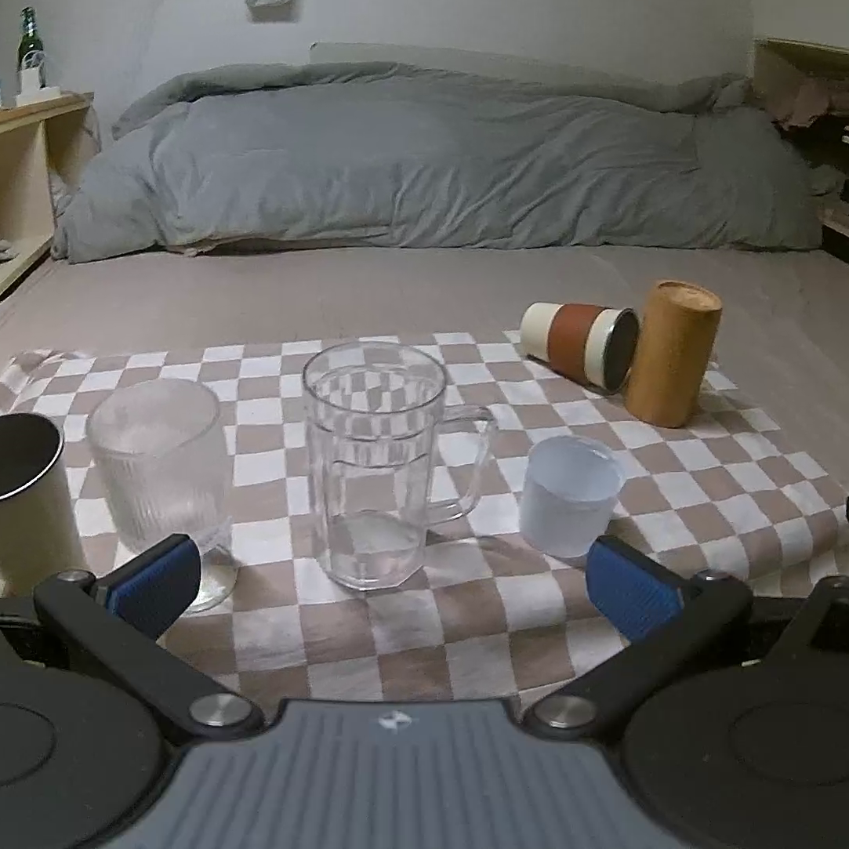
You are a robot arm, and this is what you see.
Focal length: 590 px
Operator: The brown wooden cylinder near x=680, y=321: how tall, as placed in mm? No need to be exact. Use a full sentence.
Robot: In this pose, the height of the brown wooden cylinder near x=680, y=321 is 115 millimetres.
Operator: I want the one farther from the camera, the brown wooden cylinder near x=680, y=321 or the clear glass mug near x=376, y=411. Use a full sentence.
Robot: Seen from the camera, of the brown wooden cylinder near x=680, y=321 and the clear glass mug near x=376, y=411 the further one is the brown wooden cylinder.
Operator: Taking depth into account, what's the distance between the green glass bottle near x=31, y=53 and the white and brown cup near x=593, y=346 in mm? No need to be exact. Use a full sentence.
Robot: The vector from the green glass bottle near x=31, y=53 to the white and brown cup near x=593, y=346 has a length of 1402 millimetres.
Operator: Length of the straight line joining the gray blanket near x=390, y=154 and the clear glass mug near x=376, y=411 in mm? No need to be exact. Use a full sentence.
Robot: The clear glass mug near x=376, y=411 lies at a distance from the gray blanket near x=390, y=154 of about 978 millimetres.
